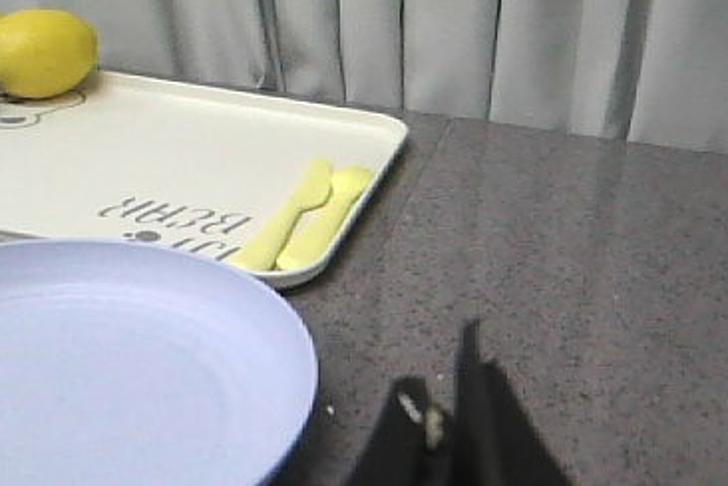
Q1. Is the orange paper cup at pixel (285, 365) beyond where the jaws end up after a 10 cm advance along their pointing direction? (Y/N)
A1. I'd need a view that shows the orange paper cup, and this one doesn't.

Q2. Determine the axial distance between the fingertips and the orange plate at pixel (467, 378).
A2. This photo doesn't show any orange plate.

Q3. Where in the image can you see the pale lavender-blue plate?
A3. (10, 423)

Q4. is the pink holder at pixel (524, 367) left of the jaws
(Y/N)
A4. No pink holder in view, so I can't say.

